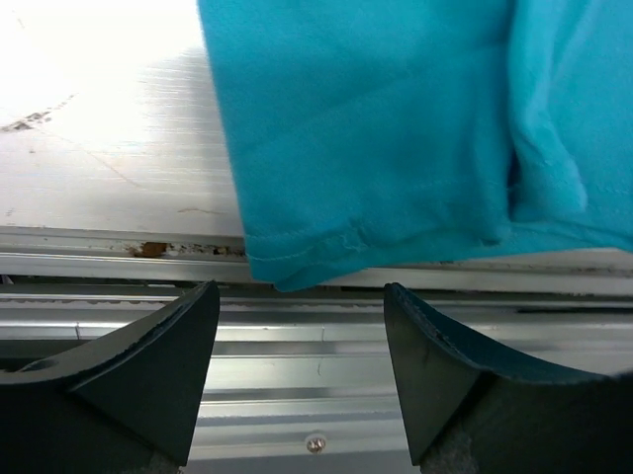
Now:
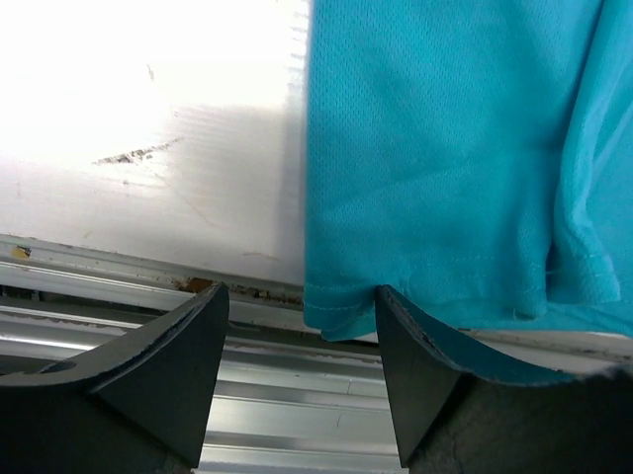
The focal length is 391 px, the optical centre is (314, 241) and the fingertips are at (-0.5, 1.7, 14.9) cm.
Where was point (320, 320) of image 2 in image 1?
[268, 271]
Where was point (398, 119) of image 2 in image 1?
[314, 34]
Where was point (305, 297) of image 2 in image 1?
[247, 250]
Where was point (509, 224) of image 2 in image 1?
[465, 139]
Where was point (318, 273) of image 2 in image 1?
[257, 222]
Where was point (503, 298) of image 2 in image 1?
[469, 224]
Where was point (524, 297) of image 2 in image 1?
[484, 220]
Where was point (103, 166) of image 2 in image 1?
[2, 136]
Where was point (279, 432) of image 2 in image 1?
[260, 384]
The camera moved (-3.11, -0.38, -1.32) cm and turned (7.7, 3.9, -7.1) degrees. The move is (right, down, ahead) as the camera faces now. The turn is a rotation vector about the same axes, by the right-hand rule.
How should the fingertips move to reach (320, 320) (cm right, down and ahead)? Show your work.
In image 1: (268, 271)
Lens distortion: small
Without the rotation = (268, 271) rotated by (-7.7, -3.9, 7.1) degrees = (233, 317)
Disparity in x = 233 - 320 = -87 px
Pixels from centre = 233 - 314 = -81 px
Depth = (focal length * move right - pixels from centre * move ahead) / disparity = (391 * (-3.11) - (-81) * (-1.32)) / (-87) = (-1216.01 - 106.92) / (-87) = -1322.93 / (-87) = 15.2 cm
Right of the camera = (x - centre x) * depth / focal length = (320 - 314) * 15.2 / 391 = 0.2 cm
Down from the camera = (y - centre y) * depth / focal length = (320 - 241) * 15.2 / 391 = 3.1 cm
From the fingertips = (right, down, depth) - fingertips = (0.2, 3.1, 15.2) - (-0.5, 1.7, 14.9) = (0.7, 1.4, 0.3) cm
Would the fingertips close on that exact spot? maybe
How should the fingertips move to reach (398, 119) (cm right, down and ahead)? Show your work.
In image 1: (314, 34)
Lens distortion: small
Without the rotation = (314, 34) rotated by (-7.7, -3.9, 7.1) degrees = (309, 97)
Disparity in x = 309 - 398 = -89 px
Pixels from centre = 309 - 314 = -5 px
Depth = (focal length * move right - pixels from centre * move ahead) / disparity = (391 * (-3.11) - (-5) * (-1.32)) / (-89) = (-1216.01 - 6.6) / (-89) = -1222.61 / (-89) = 13.7 cm
Right of the camera = (x - centre x) * depth / focal length = (398 - 314) * 13.7 / 391 = 2.9 cm
Down from the camera = (y - centre y) * depth / focal length = (119 - 241) * 13.7 / 391 = -4.3 cm
From the fingertips = (right, down, depth) - fingertips = (2.9, -4.3, 13.7) - (-0.5, 1.7, 14.9) = (3.4, -6.0, -1.2) cm
Would the fingertips close on that exact spot? no
